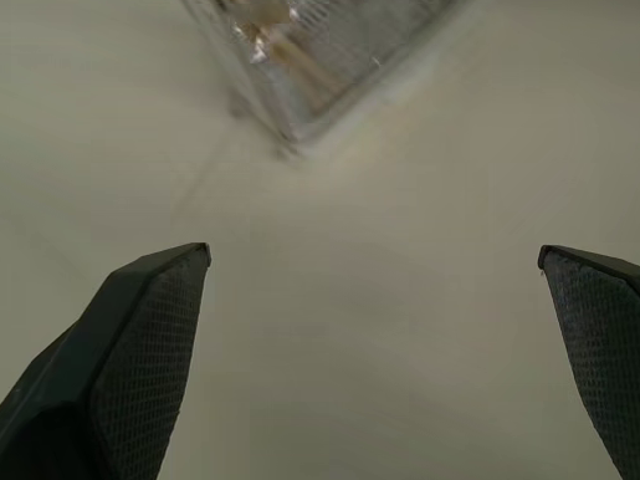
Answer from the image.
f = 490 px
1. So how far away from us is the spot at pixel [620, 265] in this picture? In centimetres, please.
The range from the camera to the spot at pixel [620, 265] is 8.2 cm.
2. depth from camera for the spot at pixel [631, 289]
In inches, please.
The range from the camera to the spot at pixel [631, 289] is 2.9 in.
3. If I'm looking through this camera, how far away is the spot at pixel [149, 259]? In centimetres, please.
Along the camera's viewing axis, the spot at pixel [149, 259] is 8.9 cm out.
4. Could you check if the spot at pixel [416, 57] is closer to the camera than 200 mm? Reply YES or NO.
NO
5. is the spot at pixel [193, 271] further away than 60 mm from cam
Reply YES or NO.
YES
